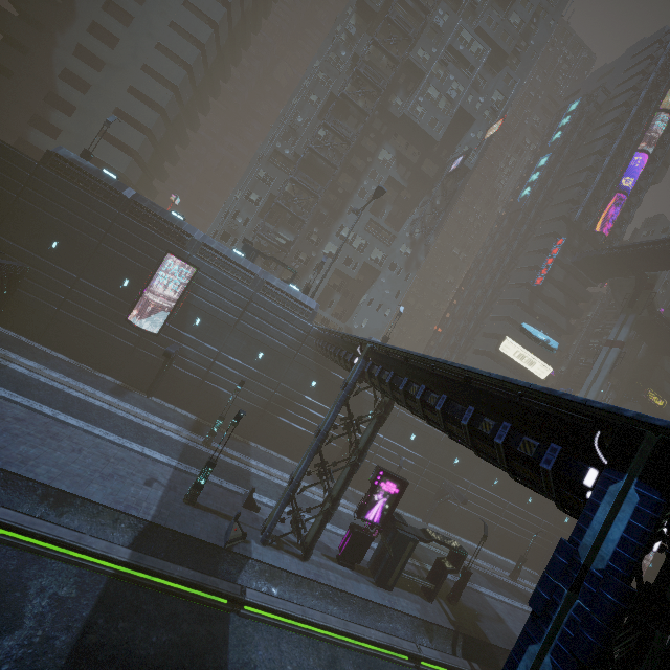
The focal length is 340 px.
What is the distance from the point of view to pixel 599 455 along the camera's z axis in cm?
627

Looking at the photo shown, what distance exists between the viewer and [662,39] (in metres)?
53.1

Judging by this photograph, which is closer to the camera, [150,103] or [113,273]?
[113,273]

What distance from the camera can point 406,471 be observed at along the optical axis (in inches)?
1367

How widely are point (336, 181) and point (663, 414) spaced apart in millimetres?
67295

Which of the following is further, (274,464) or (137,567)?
(274,464)

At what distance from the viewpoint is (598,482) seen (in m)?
6.00

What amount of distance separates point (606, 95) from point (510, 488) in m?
65.8

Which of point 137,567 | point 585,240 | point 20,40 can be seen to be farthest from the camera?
point 585,240

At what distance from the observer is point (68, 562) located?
12438 mm

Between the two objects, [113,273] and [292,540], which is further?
[113,273]

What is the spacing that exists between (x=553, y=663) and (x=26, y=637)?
45.2ft

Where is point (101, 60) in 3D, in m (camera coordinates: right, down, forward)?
(-25.97, -30.51, 37.19)

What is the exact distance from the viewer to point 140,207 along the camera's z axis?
27141 mm

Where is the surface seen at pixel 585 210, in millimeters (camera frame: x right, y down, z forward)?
(36861, -18238, 49250)

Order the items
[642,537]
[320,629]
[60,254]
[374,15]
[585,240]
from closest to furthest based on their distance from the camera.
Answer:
[642,537], [320,629], [60,254], [374,15], [585,240]

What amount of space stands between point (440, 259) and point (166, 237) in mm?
61539

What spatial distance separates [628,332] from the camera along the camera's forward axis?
44.6m

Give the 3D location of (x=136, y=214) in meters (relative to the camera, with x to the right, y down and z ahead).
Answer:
(-16.06, -9.79, 27.12)

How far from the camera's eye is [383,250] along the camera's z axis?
4712 cm

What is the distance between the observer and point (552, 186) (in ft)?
188

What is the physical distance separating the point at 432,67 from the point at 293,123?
19377 mm

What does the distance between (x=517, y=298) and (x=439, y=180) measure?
69.1 ft
